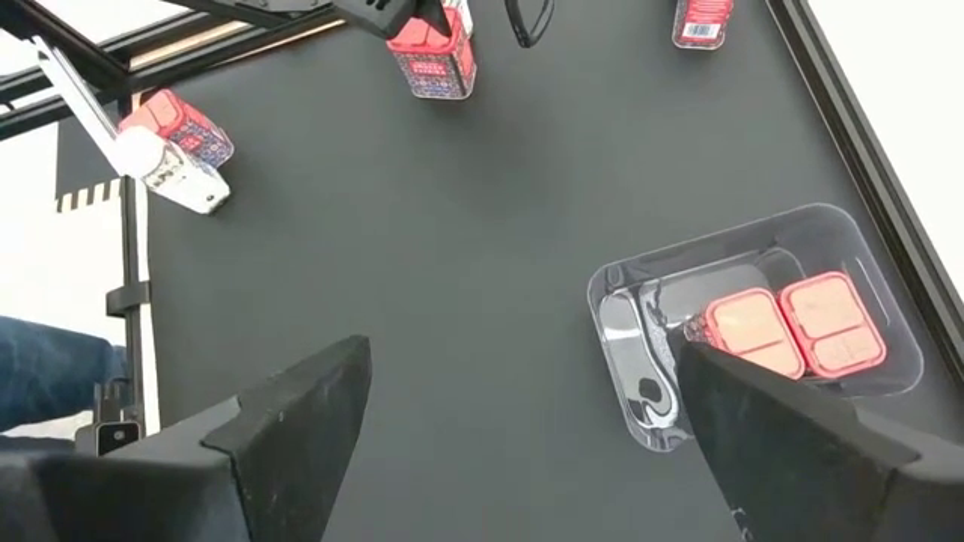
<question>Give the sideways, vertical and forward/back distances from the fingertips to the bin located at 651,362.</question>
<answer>Right 5 in, down 6 in and forward 11 in</answer>
